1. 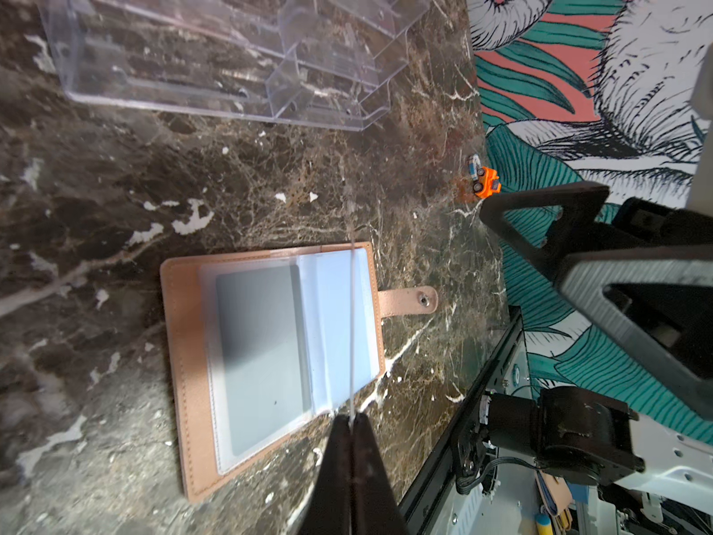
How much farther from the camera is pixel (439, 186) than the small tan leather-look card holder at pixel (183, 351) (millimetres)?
249 millimeters
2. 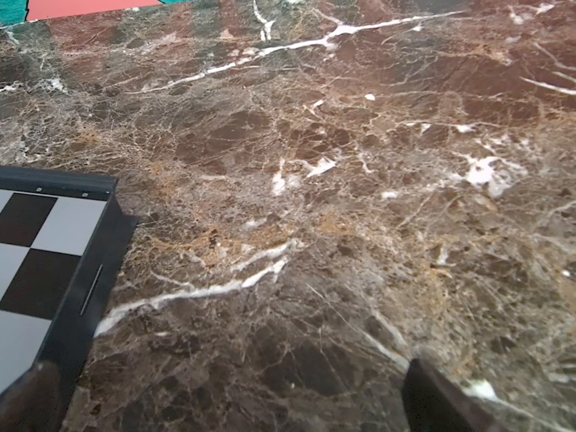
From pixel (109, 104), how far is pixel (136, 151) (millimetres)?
61 millimeters
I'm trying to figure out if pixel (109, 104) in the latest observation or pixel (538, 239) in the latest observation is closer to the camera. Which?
Pixel (538, 239) in the latest observation
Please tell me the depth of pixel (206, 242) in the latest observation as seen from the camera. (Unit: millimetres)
195 millimeters
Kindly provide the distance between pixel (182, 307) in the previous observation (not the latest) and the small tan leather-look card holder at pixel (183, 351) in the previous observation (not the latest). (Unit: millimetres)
19 millimeters
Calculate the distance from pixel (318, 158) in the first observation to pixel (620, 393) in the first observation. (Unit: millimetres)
714 millimeters
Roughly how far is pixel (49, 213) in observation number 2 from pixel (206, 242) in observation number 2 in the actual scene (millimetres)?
82 millimeters
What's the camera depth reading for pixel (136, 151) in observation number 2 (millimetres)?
229 millimeters
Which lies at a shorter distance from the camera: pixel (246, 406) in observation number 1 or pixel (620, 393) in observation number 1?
Pixel (246, 406) in observation number 1
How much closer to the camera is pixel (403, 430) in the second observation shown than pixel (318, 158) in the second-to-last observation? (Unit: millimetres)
63 millimeters
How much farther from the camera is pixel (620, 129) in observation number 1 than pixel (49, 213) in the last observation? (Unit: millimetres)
348 millimeters
